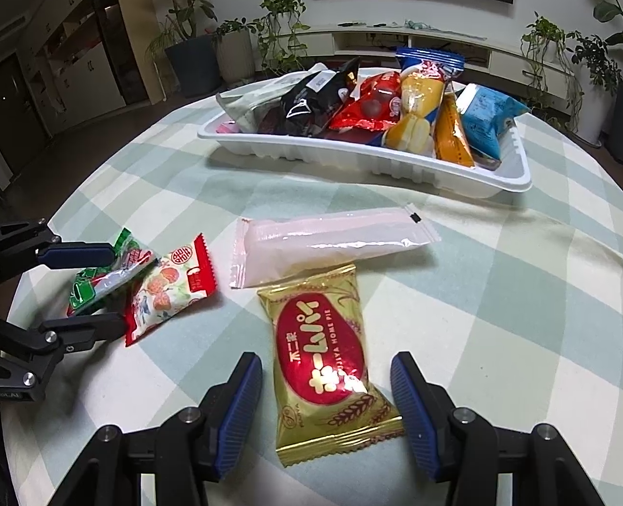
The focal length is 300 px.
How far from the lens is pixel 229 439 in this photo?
0.224 ft

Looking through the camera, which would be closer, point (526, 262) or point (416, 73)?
point (526, 262)

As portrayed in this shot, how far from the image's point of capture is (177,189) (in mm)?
238

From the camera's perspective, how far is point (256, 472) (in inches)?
3.62

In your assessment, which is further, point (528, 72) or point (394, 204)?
point (528, 72)

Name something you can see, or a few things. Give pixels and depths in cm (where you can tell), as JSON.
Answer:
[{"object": "white tray", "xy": [513, 174]}, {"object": "low TV shelf", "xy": [419, 44], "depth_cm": 142.7}, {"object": "long pink packet", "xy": [328, 245], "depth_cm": 14.7}, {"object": "gold pie packet", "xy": [325, 358], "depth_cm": 10.5}]

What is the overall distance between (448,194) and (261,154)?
0.151 meters

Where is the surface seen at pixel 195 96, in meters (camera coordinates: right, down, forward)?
(-0.978, -1.333, 2.115)

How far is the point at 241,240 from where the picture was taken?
179 millimetres

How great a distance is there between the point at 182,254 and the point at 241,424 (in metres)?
0.109

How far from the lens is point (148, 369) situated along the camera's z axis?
0.129 metres

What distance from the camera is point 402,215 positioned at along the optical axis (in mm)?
157

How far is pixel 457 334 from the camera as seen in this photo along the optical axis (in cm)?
11.9

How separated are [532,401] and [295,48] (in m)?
2.058

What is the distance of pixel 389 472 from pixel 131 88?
343.3cm

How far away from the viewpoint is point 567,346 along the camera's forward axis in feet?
0.332

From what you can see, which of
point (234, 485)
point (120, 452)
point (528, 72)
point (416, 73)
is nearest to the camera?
point (120, 452)

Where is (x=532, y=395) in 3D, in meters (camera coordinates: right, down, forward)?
(0.097, 0.060, 0.092)
